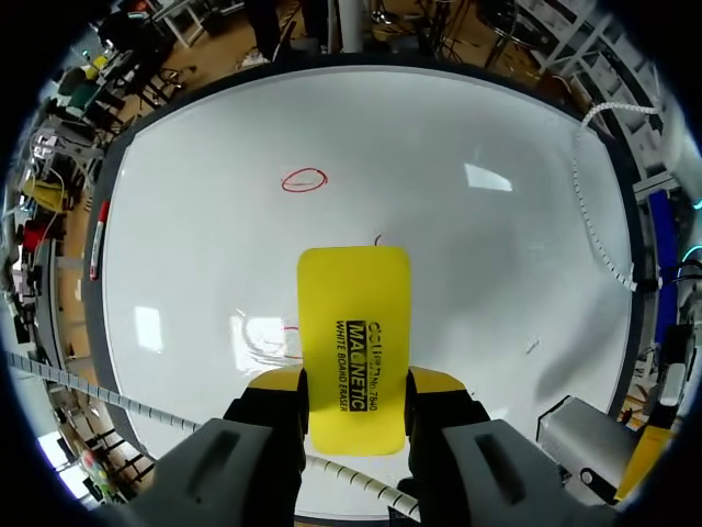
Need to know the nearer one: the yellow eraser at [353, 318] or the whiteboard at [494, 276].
yellow eraser

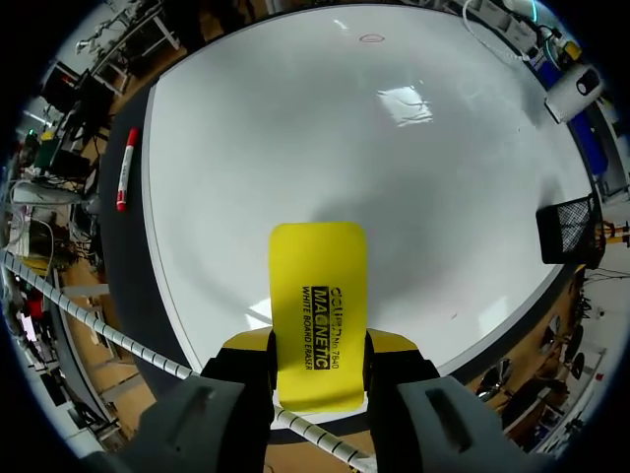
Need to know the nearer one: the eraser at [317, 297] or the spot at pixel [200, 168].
eraser at [317, 297]

